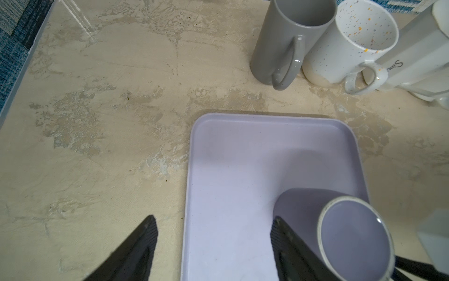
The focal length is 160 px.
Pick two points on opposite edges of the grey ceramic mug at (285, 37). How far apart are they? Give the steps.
Actual size ≈ 7.2 cm
Endpoints: (261, 29), (312, 46)
Size in the image = √((312 - 261)² + (46 - 29)²) = 54 px
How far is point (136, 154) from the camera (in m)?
0.245
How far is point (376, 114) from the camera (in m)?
0.287
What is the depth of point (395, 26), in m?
0.217
